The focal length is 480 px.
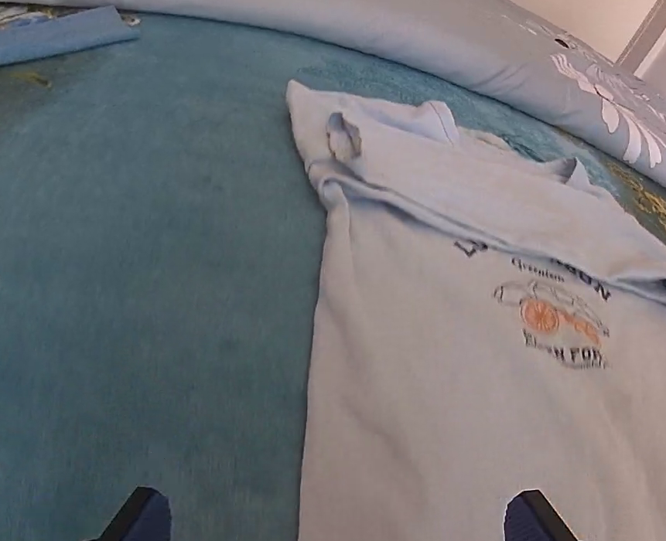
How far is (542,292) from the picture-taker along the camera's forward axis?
0.922ft

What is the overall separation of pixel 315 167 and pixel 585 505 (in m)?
0.237

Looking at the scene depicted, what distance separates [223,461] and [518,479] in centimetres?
12.6

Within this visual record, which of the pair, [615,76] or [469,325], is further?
[615,76]

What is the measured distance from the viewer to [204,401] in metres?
0.170

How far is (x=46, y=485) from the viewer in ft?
0.416

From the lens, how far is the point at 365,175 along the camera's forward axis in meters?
0.279

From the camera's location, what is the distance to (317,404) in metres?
0.181

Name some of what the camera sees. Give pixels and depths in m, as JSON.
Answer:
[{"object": "teal flowered blanket", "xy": [54, 279], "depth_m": 0.186}, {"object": "pale blue T-shirt", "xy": [479, 434], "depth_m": 0.191}]

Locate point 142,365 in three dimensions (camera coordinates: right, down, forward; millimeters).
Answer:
(-74, 35, 172)

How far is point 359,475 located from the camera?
0.536 feet

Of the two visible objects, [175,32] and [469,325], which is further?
[175,32]

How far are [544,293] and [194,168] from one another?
0.227 meters

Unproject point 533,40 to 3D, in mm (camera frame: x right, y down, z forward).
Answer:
(313, -384, 653)

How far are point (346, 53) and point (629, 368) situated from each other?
405mm

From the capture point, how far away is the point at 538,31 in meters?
0.968

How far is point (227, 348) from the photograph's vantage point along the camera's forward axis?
190mm

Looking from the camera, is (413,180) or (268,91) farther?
(268,91)
